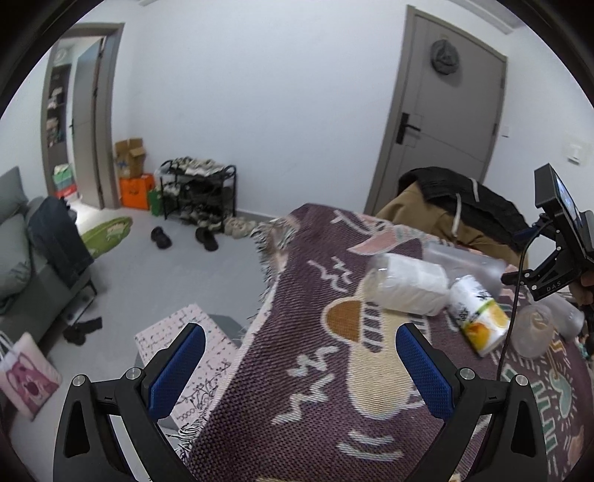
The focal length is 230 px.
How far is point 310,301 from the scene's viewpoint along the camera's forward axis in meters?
0.252

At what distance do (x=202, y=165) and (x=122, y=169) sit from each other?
41.88 inches

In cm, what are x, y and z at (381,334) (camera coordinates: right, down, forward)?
(9.4, 8.9, 23.9)

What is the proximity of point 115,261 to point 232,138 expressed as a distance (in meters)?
1.269

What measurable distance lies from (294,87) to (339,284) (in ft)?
5.011

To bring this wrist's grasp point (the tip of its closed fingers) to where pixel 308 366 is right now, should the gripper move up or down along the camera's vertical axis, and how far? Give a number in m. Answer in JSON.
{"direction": "down", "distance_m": 0.067}

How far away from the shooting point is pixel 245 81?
4.099ft

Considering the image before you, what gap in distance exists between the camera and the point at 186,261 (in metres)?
1.406

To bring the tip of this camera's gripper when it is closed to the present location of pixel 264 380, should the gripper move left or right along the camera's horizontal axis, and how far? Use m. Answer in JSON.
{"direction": "left", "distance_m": 0.027}

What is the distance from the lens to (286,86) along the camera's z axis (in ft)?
4.103

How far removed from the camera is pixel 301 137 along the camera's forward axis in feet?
4.767

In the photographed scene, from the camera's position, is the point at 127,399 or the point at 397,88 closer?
the point at 127,399

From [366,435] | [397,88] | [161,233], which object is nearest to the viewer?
[366,435]

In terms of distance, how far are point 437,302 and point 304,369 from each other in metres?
0.181

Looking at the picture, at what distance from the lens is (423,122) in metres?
1.204

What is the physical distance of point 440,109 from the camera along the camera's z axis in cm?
110.9

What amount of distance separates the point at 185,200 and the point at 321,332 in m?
1.770

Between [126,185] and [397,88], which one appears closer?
[397,88]

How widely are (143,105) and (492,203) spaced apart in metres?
2.540

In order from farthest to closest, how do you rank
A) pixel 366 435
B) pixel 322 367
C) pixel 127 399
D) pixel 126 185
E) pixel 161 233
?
pixel 126 185
pixel 161 233
pixel 322 367
pixel 366 435
pixel 127 399

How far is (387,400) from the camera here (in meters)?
0.172

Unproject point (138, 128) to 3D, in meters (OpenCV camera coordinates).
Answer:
(-1.535, -1.233, 1.523)

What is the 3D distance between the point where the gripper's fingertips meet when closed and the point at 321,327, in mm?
118

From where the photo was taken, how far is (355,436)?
0.143 meters

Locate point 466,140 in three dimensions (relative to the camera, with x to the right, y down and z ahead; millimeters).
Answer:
(1227, -860, 1174)

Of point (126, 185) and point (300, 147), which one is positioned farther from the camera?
point (126, 185)

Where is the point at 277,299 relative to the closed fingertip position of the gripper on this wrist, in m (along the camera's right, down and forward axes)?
(-0.021, 0.006, 0.091)
